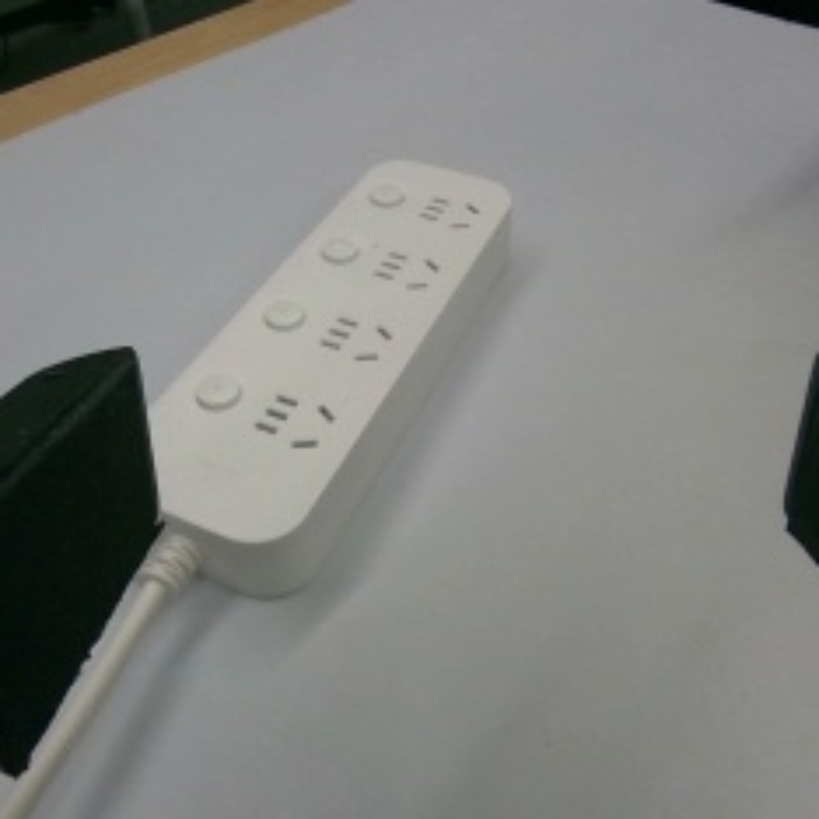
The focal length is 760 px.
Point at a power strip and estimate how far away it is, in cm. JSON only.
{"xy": [281, 414], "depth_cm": 24.8}
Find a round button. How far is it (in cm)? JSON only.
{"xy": [215, 393], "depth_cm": 25.2}
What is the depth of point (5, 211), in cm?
38.1
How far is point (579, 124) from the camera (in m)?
0.43
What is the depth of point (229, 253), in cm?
35.6
